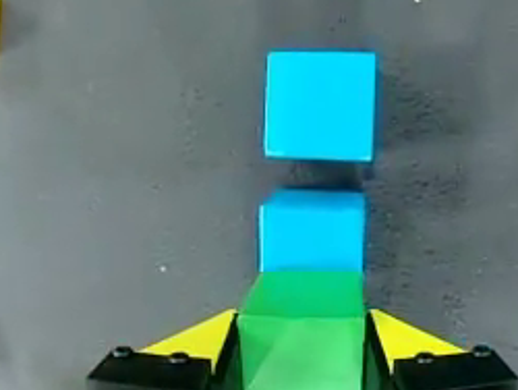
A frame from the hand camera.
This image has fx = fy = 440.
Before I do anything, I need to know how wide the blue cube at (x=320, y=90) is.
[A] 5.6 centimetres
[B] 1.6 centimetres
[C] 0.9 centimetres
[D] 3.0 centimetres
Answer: D
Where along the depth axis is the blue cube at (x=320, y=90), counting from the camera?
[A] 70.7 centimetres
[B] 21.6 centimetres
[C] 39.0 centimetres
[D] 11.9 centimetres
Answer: D
